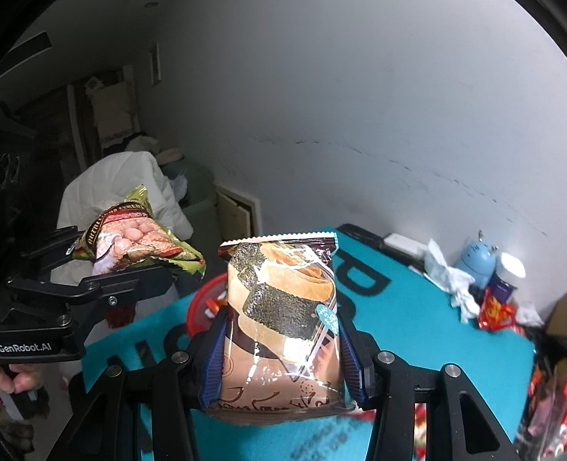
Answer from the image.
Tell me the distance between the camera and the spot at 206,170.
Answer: I'd say 127.0 centimeters.
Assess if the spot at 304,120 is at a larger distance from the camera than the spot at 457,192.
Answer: Yep.
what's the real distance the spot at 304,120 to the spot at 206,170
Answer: 80.9 centimeters or so.
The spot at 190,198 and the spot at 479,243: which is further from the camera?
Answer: The spot at 190,198 sits farther back.
